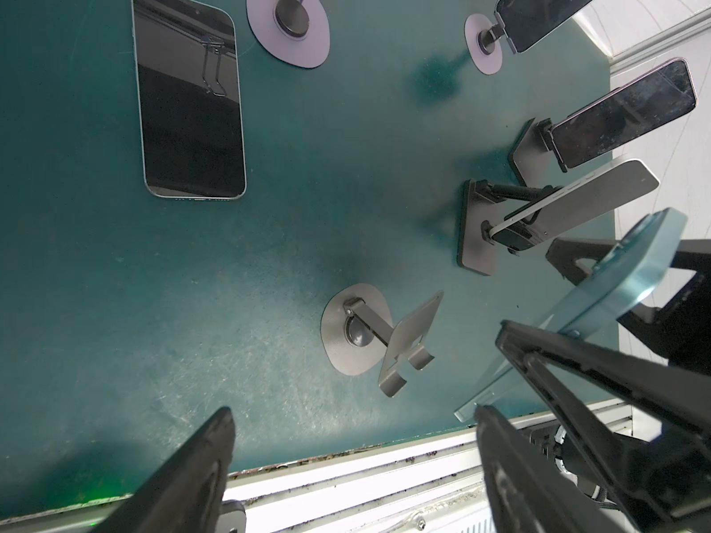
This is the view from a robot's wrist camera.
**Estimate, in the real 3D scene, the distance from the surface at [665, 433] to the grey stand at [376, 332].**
0.189 m

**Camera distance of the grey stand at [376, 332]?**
0.274 m

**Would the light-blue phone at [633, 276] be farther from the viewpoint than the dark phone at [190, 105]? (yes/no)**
No

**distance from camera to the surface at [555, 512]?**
0.063 m

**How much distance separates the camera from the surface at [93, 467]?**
0.202 m

